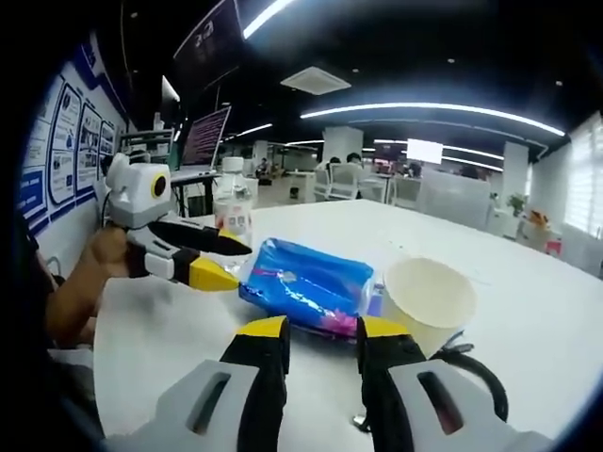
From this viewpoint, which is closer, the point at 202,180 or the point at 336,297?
the point at 336,297

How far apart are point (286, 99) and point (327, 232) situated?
4217 millimetres

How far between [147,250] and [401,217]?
0.863 m

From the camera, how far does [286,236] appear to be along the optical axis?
482 millimetres

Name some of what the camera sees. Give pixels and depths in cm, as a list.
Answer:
- bottle [234, 209]: 26.0 cm
- tissue pack [306, 283]: 20.3 cm

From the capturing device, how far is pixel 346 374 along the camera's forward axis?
0.148 metres

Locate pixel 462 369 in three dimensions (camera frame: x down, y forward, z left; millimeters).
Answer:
(144, 132, -148)

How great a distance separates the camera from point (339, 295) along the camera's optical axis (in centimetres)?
19.2

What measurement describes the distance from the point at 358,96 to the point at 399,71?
121.7 centimetres

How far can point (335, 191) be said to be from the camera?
3.066m

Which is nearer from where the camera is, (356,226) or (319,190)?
(356,226)

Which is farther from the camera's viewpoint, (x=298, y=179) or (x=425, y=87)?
(x=298, y=179)

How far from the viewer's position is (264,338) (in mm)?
78

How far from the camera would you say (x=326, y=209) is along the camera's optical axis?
0.836 m

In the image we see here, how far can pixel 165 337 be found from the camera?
0.468 feet

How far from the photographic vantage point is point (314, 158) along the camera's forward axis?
479.8 centimetres

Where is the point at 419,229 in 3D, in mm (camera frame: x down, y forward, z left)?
(-7, 680, -366)

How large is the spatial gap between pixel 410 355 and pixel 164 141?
17.378 feet
